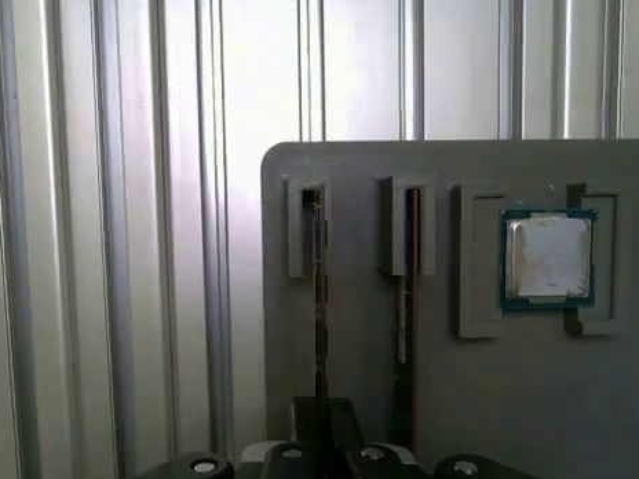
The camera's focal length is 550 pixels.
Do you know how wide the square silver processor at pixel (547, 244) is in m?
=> about 0.032 m
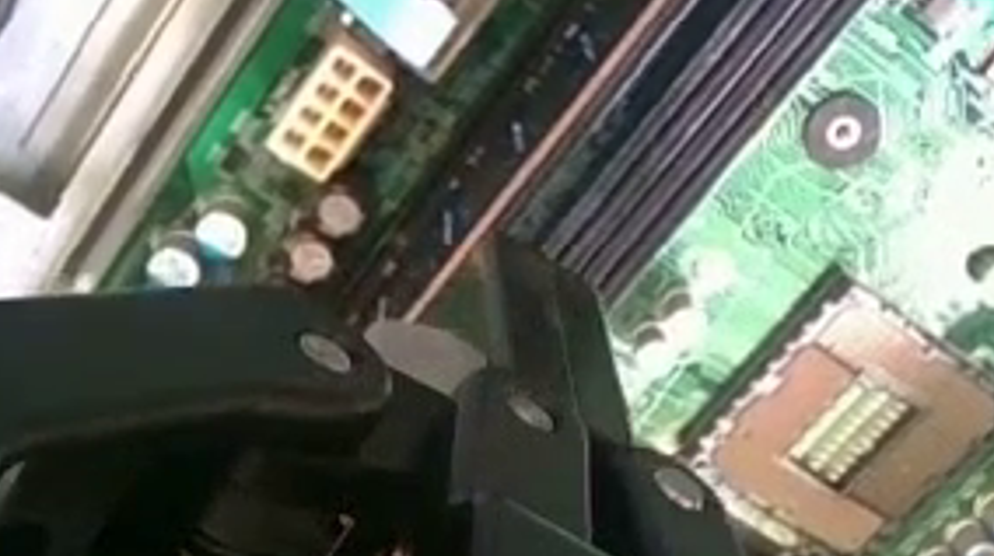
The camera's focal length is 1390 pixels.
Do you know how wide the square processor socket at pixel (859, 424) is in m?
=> about 0.040 m
